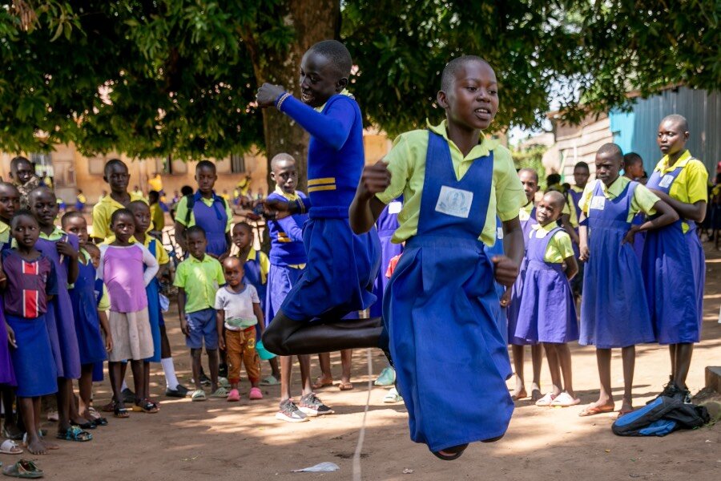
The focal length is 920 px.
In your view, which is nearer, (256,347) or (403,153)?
(403,153)

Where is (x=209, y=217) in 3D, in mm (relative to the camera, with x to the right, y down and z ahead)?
(-1444, -218, 8805)

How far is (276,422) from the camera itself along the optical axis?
7.14m

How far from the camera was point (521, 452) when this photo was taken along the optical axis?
5.92 metres

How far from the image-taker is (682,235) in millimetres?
6621

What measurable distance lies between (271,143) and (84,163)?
27.9m

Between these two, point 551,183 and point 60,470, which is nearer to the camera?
point 60,470

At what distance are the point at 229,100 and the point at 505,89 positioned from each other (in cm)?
366

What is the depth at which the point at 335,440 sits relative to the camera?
6.50 m

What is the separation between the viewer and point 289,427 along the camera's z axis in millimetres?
6949

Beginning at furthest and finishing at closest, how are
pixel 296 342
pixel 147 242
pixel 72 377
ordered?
pixel 147 242 > pixel 72 377 > pixel 296 342

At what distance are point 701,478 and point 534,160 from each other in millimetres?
38911

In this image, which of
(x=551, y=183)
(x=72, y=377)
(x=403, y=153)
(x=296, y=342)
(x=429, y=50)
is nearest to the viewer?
(x=403, y=153)

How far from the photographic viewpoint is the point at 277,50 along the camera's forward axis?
994 centimetres

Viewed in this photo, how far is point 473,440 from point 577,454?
96.3 inches

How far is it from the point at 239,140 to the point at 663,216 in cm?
732

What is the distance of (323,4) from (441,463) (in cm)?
582

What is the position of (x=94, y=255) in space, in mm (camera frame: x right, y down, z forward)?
(-2144, 120, 7434)

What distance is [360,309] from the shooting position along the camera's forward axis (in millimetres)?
4551

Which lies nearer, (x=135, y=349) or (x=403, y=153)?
(x=403, y=153)

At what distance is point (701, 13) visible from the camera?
31.4 feet

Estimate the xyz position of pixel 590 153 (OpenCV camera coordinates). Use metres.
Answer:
(7.81, -2.96, 31.31)

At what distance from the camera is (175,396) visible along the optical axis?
8250 mm
